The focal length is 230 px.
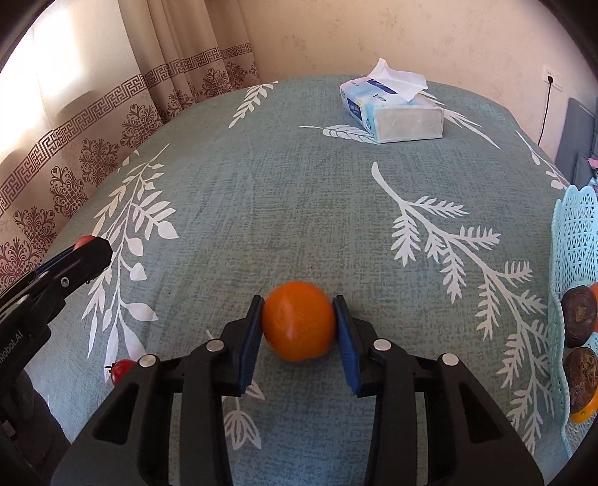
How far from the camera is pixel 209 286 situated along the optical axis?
0.503ft

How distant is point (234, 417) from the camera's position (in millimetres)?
97

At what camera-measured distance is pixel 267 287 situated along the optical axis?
145mm

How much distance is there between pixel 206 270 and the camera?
6.41 inches

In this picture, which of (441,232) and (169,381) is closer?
(169,381)

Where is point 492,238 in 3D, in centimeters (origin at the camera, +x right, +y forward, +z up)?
(15.0, 12.9, 0.5)

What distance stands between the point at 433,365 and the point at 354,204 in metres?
0.132

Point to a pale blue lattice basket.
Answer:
[571, 239]

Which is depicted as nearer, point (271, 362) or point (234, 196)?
point (271, 362)

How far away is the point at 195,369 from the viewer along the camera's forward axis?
0.064 metres

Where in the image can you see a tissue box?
[392,108]

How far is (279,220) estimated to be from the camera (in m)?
0.179

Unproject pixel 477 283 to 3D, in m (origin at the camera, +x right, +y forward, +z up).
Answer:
(0.118, 0.113, -0.025)

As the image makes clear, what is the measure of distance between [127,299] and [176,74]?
24.66 inches

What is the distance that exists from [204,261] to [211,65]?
73.7 centimetres

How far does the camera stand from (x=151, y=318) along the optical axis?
0.472ft

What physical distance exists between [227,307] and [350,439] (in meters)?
0.108

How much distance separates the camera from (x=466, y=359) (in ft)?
0.293

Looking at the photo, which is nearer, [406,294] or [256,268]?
[406,294]
